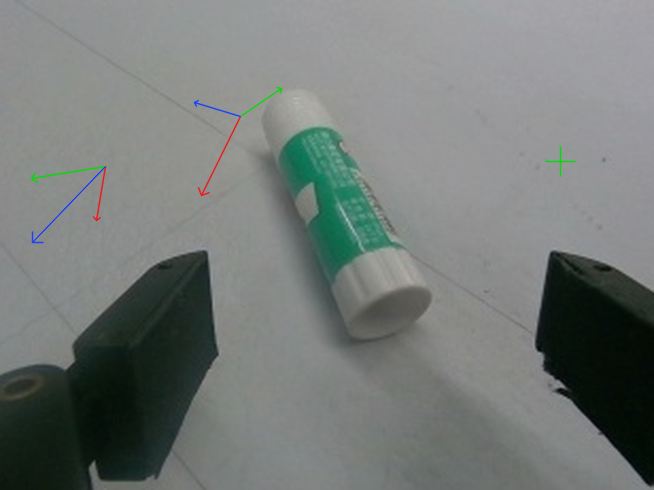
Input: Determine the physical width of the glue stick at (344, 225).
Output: ~0.9in
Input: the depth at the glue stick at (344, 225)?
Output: ~5.3in
